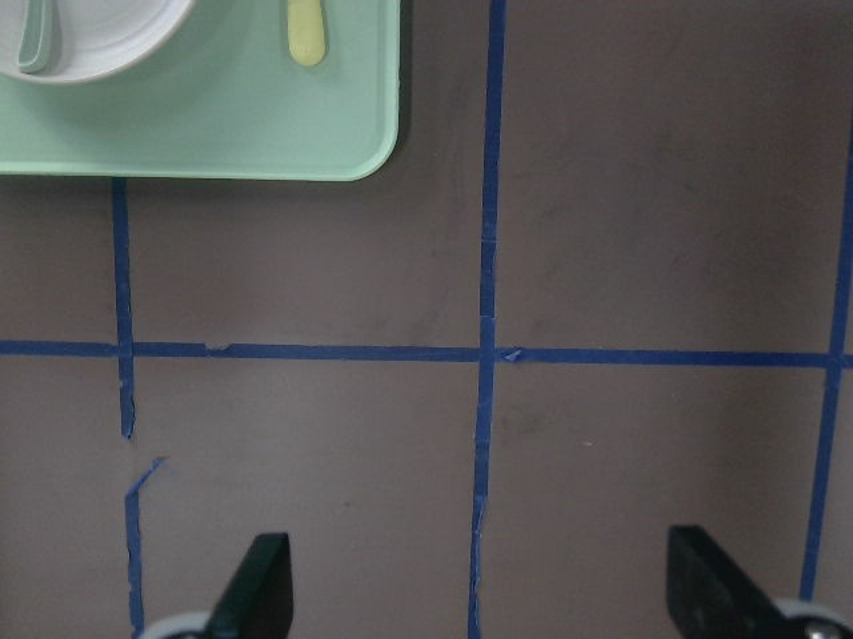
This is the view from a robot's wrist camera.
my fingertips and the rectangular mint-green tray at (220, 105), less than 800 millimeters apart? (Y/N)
Y.
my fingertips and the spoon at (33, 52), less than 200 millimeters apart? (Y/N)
N.
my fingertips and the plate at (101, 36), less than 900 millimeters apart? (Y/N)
Y.
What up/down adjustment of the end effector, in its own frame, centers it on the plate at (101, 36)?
Up 211 millimeters.
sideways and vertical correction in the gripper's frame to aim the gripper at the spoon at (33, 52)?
Left 259 millimeters, up 201 millimeters.
